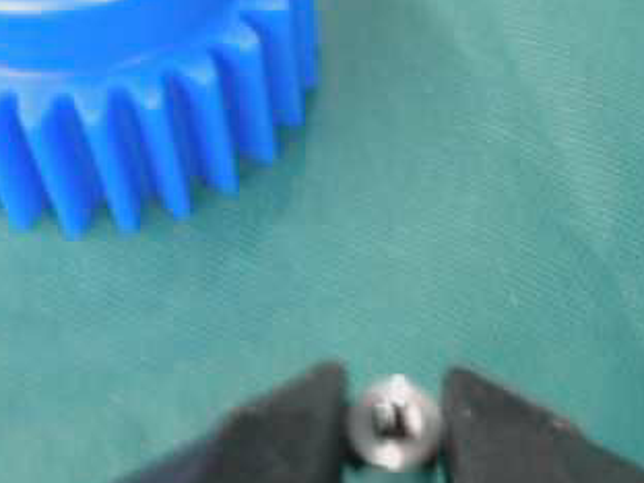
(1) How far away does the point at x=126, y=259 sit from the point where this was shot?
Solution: 23.4 centimetres
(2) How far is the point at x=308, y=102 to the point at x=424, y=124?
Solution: 2.2 centimetres
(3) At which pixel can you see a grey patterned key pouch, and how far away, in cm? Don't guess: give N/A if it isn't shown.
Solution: N/A
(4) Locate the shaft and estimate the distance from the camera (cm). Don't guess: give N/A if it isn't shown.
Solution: x=395, y=424, 14.8 centimetres
